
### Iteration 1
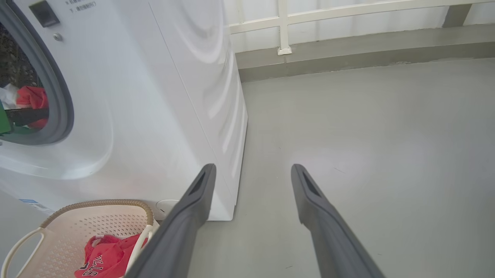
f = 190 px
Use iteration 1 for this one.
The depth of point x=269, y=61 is 103 cm.

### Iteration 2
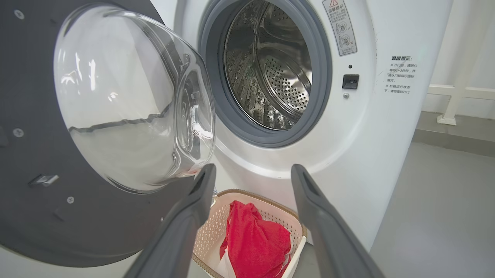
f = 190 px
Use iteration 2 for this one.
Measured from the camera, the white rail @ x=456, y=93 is 86 cm away.

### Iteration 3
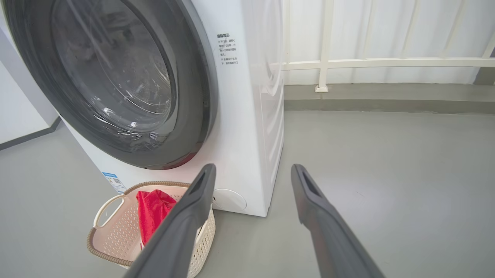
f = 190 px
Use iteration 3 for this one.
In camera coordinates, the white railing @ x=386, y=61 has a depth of 107 cm.
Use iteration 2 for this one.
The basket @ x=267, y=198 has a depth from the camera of 57 cm.
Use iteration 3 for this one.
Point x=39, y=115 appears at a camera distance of 144 cm.
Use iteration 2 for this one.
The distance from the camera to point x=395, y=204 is 66 cm.
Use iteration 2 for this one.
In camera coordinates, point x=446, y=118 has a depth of 92 cm.
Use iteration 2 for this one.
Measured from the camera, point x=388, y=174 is 32 cm away.
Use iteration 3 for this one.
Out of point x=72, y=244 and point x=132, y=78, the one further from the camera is point x=72, y=244.
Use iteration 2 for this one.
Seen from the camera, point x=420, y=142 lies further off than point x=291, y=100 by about 14 cm.
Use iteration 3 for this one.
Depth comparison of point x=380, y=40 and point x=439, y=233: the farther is point x=380, y=40.
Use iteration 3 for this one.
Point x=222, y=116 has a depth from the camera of 40 cm.
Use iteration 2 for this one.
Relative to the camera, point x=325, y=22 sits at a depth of 28 cm.
